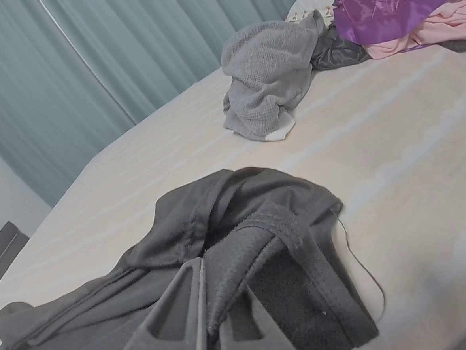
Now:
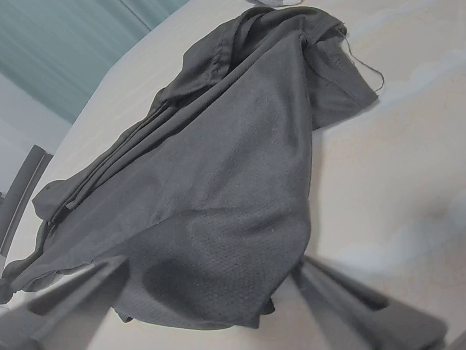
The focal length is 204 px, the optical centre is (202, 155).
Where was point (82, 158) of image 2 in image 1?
[49, 277]
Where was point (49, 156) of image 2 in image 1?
[23, 236]
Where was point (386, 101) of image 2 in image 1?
[386, 330]
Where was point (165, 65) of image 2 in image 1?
[141, 188]
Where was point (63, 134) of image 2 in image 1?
[38, 220]
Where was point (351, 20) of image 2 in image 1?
[347, 187]
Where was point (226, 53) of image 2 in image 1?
[201, 230]
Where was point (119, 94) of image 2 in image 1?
[94, 205]
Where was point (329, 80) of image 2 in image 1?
[322, 291]
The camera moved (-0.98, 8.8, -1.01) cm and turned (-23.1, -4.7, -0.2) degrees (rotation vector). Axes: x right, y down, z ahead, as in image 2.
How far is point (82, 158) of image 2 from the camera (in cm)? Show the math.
Same point in image 1: (49, 277)
Lens distortion: too large to triangulate
Estimated depth ≈ 41.8 cm
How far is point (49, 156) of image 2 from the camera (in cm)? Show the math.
Same point in image 1: (23, 236)
Lens distortion: too large to triangulate
Estimated depth ≈ 198.4 cm
